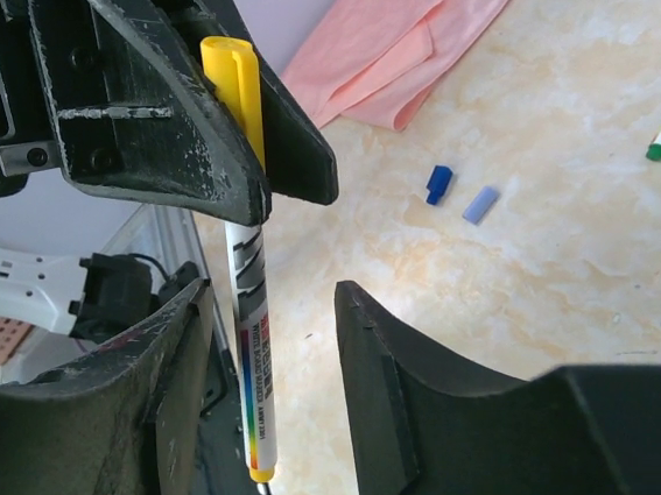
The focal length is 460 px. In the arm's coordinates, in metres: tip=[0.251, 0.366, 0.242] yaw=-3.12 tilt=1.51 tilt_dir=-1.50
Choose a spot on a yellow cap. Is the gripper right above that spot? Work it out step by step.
Yellow cap: pixel (230, 59)
Where the gripper would land: (501, 415)
Gap right in the picture ≈ 0.040 m, after correcting for the viewing angle (in raw pixels, the point is left of the landing spot)
Gap up in the picture ≈ 0.016 m
Picture right, in the arm's axes = (cos(yaw), sin(yaw)) = (cos(-3.12), sin(-3.12)) = (-1.000, -0.022)
Picture up, in the arm's axes = (-sin(yaw), cos(yaw)) = (0.022, -1.000)
Move = gap right · picture right + gap up · picture up = 0.040 · (-1.000, -0.022) + 0.016 · (0.022, -1.000) = (-0.040, -0.017) m
Goal = tip + move = (0.251, 0.366) + (-0.040, -0.017) = (0.211, 0.349) m
Distance to move = √((-0.040)² + (-0.017)²) = 0.043 m
Lined up (within 0.02 m)? 0.043 ≥ 0.02, so no
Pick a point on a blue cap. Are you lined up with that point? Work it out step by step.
Blue cap: pixel (442, 176)
Where the gripper would land: (501, 415)
Gap right in the picture ≈ 0.007 m, after correcting for the viewing angle (in raw pixels, the point is left of the landing spot)
Gap up in the picture ≈ 0.188 m
Picture right, in the arm's axes = (cos(yaw), sin(yaw)) = (cos(-3.12), sin(-3.12)) = (-1.000, -0.022)
Picture up, in the arm's axes = (-sin(yaw), cos(yaw)) = (0.022, -1.000)
Move = gap right · picture right + gap up · picture up = 0.007 · (-1.000, -0.022) + 0.188 · (0.022, -1.000) = (-0.003, -0.188) m
Goal = tip + move = (0.251, 0.366) + (-0.003, -0.188) = (0.248, 0.178) m
Distance to move = √((-0.003)² + (-0.188)²) = 0.188 m
Lined up (within 0.02 m)? 0.188 ≥ 0.02, so no
